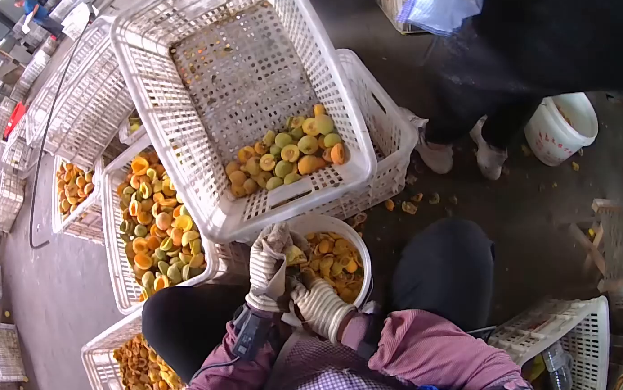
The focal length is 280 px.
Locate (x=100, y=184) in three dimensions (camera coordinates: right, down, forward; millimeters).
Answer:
(-719, -47, 746)

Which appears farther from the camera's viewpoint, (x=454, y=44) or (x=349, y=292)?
(x=349, y=292)

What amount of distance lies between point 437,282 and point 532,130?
74.7 cm

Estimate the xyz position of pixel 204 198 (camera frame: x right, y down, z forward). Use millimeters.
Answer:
(-227, 6, 556)

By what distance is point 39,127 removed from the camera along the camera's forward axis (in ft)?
1.720

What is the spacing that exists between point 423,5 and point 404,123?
0.387 meters

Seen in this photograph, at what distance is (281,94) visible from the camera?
0.712 metres

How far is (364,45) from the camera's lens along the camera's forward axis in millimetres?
1055

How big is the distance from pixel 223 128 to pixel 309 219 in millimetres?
346

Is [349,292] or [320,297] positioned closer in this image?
[320,297]

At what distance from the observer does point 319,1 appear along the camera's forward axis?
45.66 inches

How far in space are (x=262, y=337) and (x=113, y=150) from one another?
1.033 m

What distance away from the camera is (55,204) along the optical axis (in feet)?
2.606

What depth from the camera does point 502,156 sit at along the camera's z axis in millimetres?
675

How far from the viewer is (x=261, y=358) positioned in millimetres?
347

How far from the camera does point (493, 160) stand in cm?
69.3

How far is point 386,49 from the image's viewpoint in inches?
39.66

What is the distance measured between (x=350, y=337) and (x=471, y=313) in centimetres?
18.0

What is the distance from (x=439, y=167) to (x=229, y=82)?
0.640 metres

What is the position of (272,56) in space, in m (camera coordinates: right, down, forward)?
(-0.095, -0.373, 0.673)
